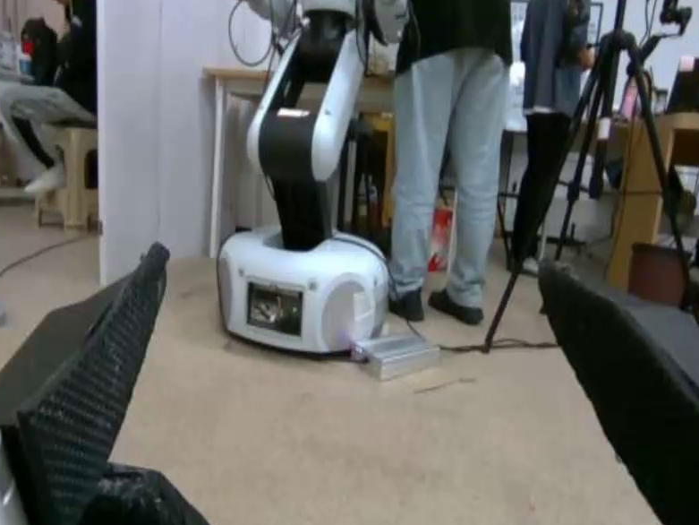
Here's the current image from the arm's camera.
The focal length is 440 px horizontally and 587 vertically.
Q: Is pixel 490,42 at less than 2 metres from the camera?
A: yep
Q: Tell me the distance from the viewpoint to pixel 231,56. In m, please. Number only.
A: 2.019
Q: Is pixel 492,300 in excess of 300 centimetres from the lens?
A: nope
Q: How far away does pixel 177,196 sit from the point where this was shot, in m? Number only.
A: 1.832
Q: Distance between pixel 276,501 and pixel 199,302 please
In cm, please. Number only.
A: 89.1
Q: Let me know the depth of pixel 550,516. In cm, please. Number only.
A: 75.8
